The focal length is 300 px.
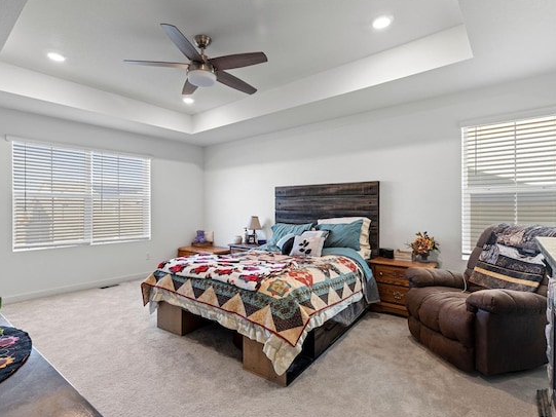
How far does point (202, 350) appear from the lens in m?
2.58

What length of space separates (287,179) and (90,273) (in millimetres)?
3413

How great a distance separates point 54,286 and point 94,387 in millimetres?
2882

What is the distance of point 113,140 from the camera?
4855mm

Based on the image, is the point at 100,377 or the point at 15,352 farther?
the point at 100,377

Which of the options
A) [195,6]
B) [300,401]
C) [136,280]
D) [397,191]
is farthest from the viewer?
[136,280]

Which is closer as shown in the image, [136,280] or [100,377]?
[100,377]

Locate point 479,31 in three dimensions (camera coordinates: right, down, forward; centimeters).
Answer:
(150, -132, 222)

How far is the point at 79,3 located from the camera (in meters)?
2.33

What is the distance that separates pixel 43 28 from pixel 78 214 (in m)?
2.69

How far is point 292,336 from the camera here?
205 cm

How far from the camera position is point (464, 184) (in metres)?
3.37

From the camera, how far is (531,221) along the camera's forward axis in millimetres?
2992

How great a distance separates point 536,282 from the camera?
227 cm

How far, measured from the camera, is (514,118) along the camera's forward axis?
3064 millimetres

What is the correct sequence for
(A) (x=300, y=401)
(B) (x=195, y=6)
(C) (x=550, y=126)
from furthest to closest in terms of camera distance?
(C) (x=550, y=126), (B) (x=195, y=6), (A) (x=300, y=401)

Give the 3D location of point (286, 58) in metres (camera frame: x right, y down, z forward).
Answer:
(0.09, -1.61, 3.19)

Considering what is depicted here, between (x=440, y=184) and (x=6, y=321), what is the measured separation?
12.7 feet

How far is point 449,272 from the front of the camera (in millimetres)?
2887

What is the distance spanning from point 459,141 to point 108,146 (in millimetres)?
5031

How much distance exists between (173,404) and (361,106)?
11.9 ft

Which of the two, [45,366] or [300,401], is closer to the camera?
[45,366]

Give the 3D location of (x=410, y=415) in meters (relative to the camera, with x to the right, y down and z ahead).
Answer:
(0.80, 1.25, 1.78)
